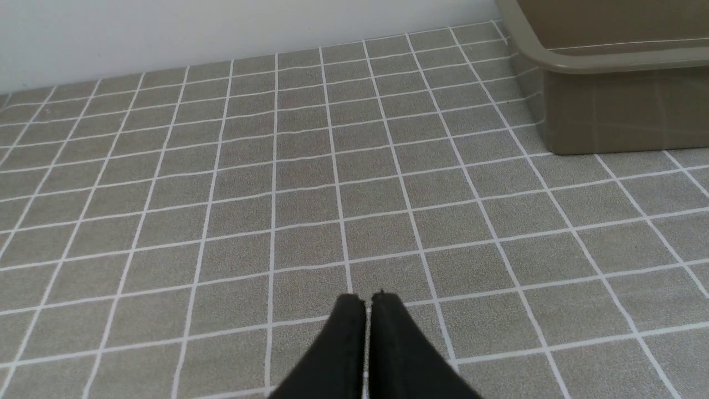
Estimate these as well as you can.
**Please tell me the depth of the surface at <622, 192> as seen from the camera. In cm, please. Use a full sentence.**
The camera sees the surface at <622, 192> at a depth of 35.1 centimeters.

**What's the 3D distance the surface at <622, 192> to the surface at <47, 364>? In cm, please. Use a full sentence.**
The segment joining the surface at <622, 192> and the surface at <47, 364> has a length of 37.5 centimeters.

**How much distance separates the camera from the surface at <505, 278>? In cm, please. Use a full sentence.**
Seen from the camera, the surface at <505, 278> lies at a depth of 30.0 centimeters.

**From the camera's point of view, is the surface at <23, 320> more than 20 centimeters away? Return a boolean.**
true

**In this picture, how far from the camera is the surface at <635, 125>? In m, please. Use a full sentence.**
The range from the camera to the surface at <635, 125> is 0.354 meters.

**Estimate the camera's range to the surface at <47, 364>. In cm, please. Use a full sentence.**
The z-distance from the camera to the surface at <47, 364> is 27.4 centimeters.

